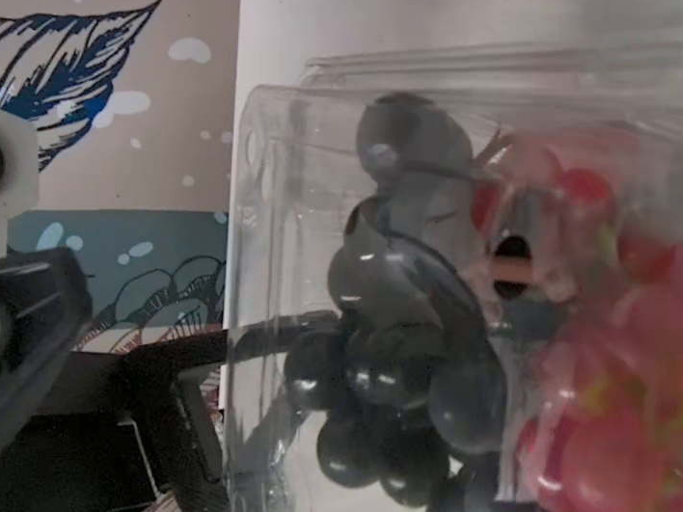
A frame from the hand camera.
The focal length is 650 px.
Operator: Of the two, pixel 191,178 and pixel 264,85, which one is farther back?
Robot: Pixel 191,178.
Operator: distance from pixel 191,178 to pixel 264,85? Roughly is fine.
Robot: 161 millimetres.
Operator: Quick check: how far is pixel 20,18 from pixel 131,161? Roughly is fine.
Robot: 104 millimetres.
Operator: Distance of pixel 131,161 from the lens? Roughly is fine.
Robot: 536 millimetres.
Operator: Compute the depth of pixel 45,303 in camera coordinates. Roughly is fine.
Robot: 135 millimetres.
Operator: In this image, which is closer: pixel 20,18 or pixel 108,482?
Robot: Pixel 108,482.
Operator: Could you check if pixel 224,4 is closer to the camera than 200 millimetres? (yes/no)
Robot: No.
